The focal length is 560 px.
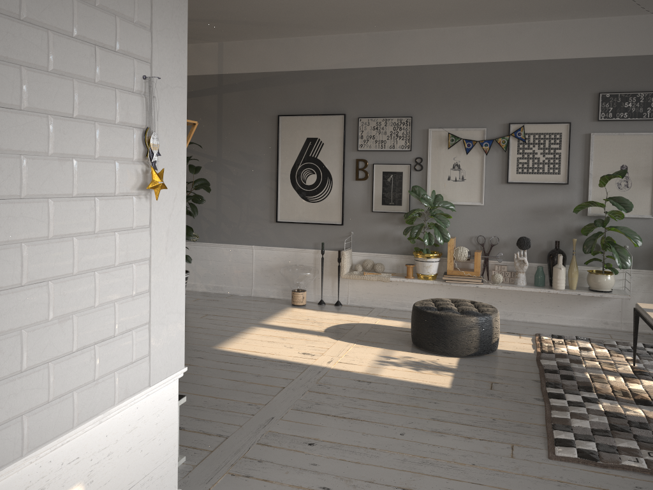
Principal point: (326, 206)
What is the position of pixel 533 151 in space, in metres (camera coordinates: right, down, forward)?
(2.07, -0.55, 5.63)

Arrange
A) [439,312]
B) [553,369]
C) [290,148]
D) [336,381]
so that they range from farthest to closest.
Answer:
[290,148], [439,312], [553,369], [336,381]

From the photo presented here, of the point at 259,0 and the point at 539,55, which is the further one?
the point at 539,55

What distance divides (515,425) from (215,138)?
4.76 metres

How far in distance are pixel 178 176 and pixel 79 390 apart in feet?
2.83

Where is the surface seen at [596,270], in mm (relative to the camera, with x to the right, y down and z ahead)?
(2606, 615, 5443)

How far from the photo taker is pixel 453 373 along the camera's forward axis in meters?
4.11

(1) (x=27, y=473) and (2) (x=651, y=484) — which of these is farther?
(2) (x=651, y=484)

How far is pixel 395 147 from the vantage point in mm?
6070

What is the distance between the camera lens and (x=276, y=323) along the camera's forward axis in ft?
17.8

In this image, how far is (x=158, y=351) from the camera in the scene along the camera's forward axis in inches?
84.9

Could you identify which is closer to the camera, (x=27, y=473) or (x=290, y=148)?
(x=27, y=473)

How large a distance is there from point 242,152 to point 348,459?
4449mm

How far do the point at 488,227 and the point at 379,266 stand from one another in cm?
120

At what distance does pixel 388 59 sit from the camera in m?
6.08

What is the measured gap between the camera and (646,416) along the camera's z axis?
10.9ft

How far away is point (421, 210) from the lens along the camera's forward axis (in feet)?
18.5

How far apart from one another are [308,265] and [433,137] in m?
1.96

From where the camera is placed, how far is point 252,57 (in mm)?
6587

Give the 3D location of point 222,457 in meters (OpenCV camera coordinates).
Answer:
(-0.52, 1.24, 2.79)

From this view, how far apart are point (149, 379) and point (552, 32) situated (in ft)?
16.7

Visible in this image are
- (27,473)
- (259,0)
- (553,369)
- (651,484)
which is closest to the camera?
(27,473)

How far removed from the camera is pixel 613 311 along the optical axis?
548 centimetres
